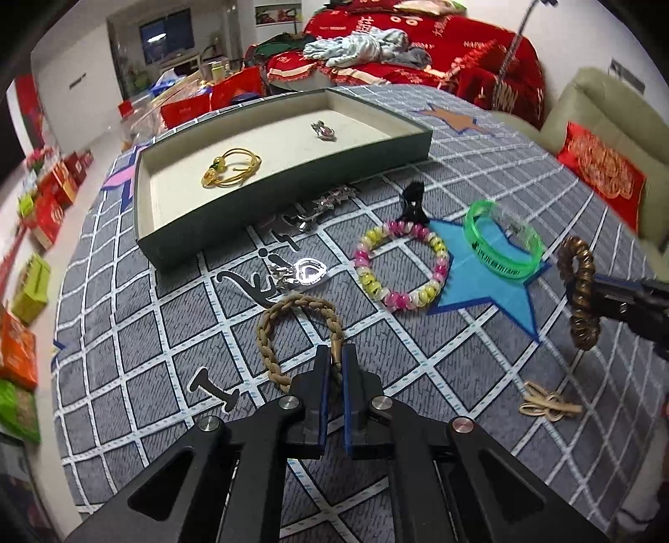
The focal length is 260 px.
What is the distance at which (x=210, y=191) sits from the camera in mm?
210

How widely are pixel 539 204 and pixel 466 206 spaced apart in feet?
0.405

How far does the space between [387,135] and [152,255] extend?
0.936 ft

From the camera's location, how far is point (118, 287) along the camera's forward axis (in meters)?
0.153

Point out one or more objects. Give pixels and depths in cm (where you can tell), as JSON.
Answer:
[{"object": "bench", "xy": [126, 335], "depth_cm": 13.2}, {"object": "braided bracelet", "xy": [293, 329]}, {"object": "gold bangle", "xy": [231, 168]}, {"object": "green tray", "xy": [293, 183], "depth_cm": 18.3}, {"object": "small silver charm", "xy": [323, 131], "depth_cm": 25.5}]

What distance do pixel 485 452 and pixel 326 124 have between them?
1.165 feet

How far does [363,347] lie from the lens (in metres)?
0.136

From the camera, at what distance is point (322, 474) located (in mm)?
99

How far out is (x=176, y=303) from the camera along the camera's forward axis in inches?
5.78

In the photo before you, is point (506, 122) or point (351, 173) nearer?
point (351, 173)

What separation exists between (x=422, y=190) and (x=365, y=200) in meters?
0.050

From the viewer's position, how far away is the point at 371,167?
0.218 metres

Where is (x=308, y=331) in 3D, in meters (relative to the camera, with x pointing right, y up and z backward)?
(-0.016, -0.025, -0.140)

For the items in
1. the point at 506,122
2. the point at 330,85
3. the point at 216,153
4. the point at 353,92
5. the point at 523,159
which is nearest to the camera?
the point at 216,153

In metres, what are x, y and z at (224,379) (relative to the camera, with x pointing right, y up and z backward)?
(-0.060, -0.050, -0.123)

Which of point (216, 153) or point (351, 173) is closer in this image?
point (351, 173)

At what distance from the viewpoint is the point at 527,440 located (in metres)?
0.100

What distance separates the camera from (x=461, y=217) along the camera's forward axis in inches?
7.77
